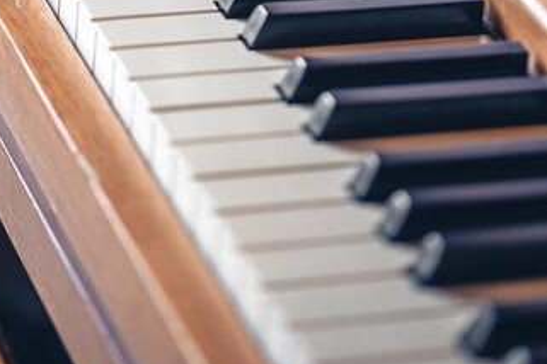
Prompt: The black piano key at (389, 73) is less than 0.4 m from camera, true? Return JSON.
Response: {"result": false}

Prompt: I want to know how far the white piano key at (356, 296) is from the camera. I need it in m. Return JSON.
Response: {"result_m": 0.836}

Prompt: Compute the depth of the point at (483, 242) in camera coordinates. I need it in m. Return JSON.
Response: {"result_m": 0.846}

